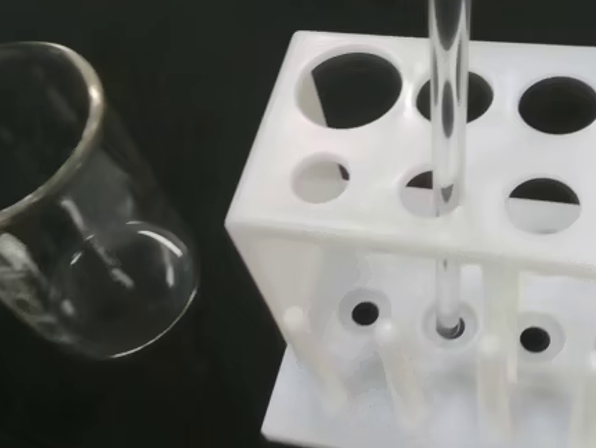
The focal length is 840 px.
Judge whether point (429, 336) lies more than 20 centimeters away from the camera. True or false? True
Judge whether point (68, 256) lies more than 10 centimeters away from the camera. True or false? True
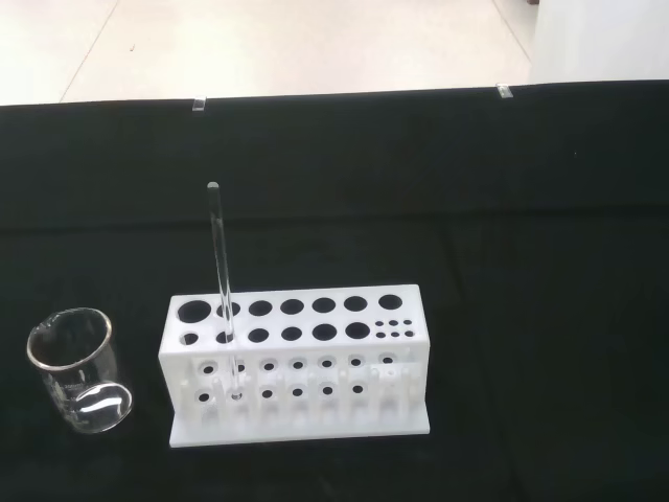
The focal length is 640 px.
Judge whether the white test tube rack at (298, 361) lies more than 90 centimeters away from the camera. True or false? False
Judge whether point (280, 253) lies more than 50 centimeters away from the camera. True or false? True
